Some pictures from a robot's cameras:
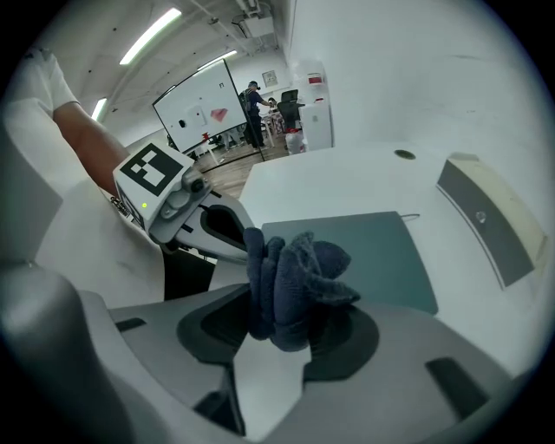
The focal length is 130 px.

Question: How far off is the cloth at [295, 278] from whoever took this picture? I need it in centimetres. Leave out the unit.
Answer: 7.4

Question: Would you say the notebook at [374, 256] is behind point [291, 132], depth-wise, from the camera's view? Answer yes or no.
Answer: No

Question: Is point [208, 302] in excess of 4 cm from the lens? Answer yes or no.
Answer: Yes

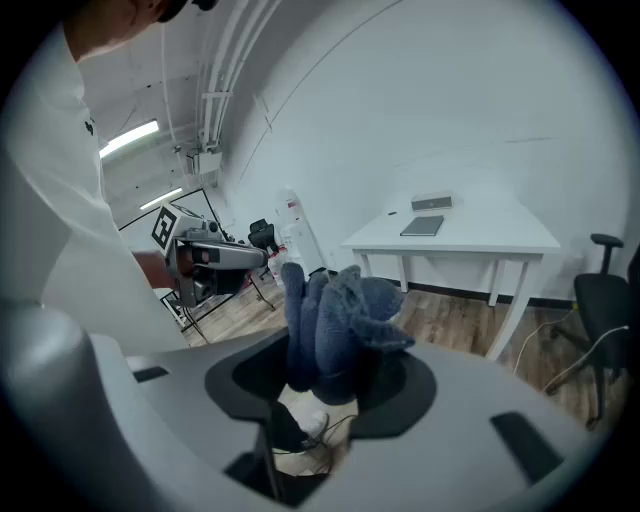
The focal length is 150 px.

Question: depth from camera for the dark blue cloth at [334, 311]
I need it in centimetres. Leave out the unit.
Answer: 8.1

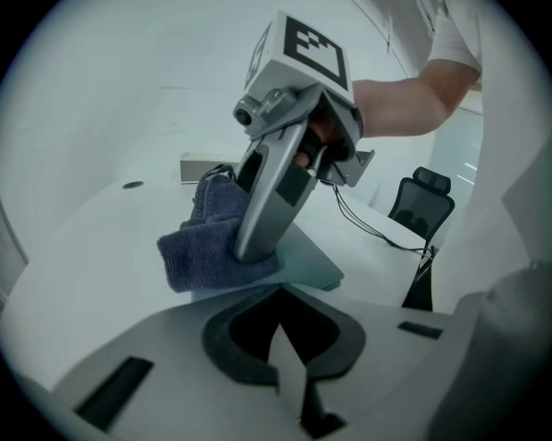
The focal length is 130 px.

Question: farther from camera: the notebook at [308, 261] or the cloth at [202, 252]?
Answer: notebook

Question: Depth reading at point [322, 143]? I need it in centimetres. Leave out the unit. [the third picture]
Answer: 10.8

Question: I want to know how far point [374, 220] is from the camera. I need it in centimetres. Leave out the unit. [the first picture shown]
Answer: 16.5

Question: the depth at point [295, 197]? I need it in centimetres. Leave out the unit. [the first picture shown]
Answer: 26.6

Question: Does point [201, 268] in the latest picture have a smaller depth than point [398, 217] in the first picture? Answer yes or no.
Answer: Yes

